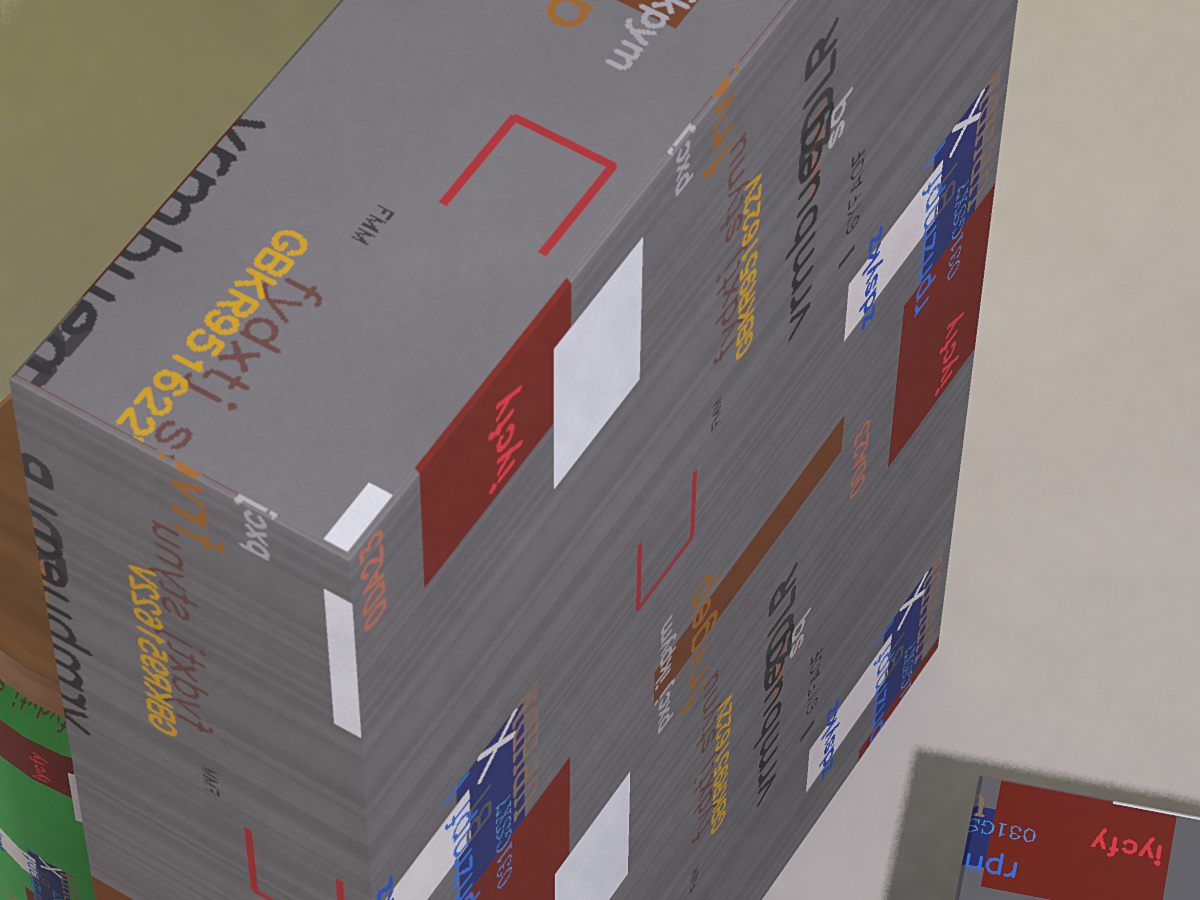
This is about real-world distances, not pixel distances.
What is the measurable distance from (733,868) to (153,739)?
0.687 feet

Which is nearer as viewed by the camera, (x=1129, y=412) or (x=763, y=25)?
(x=763, y=25)

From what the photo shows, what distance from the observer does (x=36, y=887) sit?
0.867 meters

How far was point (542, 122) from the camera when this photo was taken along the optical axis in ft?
2.174

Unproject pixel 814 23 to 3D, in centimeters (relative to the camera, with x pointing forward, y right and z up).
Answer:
(69.0, 3.2, 6.4)

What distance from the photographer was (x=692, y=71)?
2.193 feet

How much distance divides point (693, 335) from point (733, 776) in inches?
6.38

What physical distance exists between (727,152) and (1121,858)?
23.1 centimetres

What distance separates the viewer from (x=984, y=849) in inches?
33.95

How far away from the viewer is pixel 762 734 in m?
0.853

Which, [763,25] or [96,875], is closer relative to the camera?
[763,25]

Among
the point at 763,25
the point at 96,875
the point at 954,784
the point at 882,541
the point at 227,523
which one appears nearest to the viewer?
the point at 227,523

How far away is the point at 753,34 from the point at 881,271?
117mm

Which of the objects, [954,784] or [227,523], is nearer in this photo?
[227,523]

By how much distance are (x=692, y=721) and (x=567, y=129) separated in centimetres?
17.4

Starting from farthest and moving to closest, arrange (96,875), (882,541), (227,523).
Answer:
(882,541), (96,875), (227,523)

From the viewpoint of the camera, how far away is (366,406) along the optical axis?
2.077ft

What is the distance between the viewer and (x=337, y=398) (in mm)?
634

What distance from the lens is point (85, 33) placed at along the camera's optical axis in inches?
41.02

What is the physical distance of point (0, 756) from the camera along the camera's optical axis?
0.833 metres

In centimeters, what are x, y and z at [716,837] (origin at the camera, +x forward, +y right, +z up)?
(85.8, 2.2, -7.3)

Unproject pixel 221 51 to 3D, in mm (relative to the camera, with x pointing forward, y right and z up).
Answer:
(1039, -86, 90)
